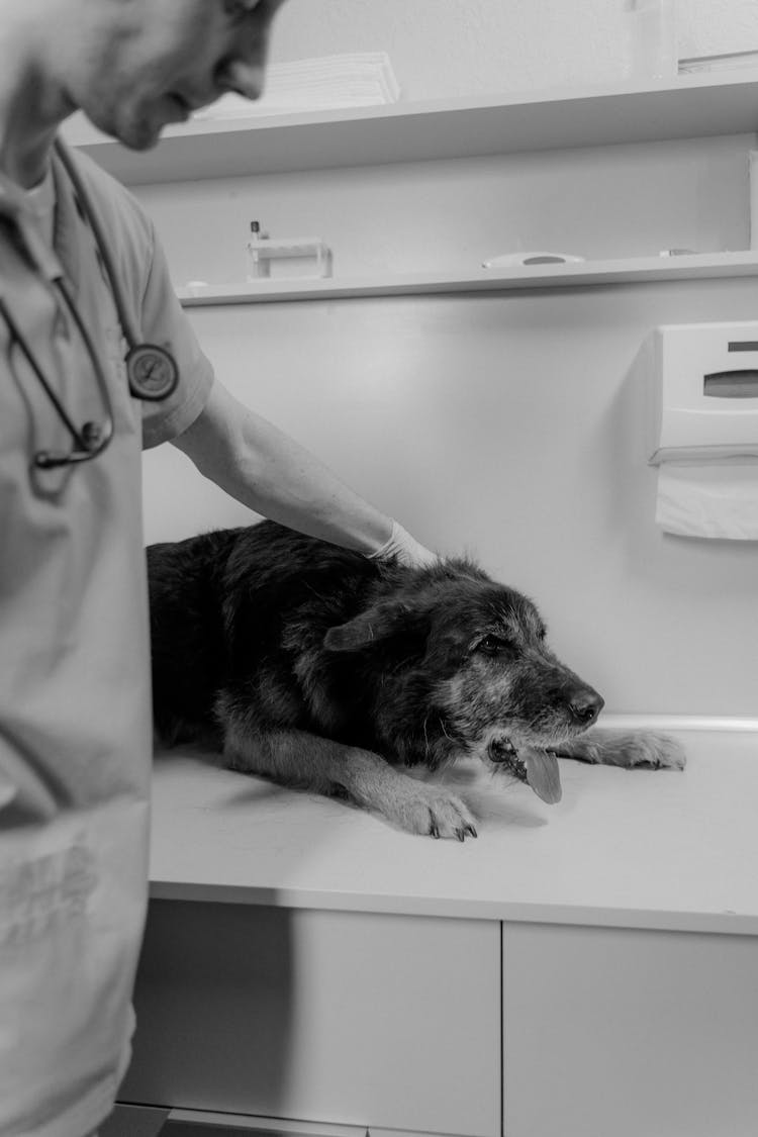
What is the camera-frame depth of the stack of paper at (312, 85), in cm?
140.5
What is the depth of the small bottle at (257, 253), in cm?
153.4
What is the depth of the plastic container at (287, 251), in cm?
153.1
